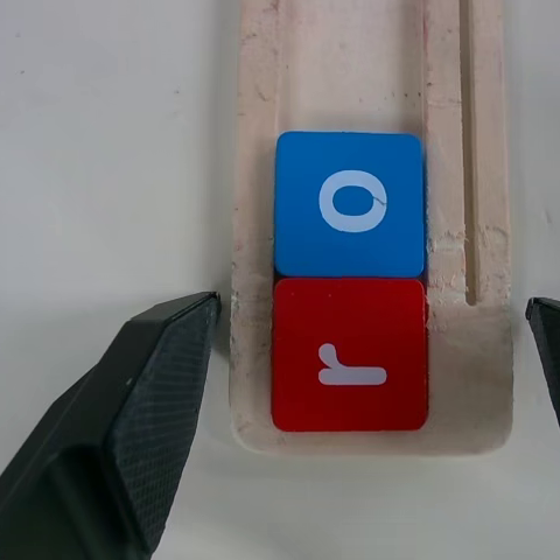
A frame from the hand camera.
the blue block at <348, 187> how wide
3.1cm.
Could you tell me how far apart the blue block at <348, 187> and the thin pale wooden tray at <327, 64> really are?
3.5cm.
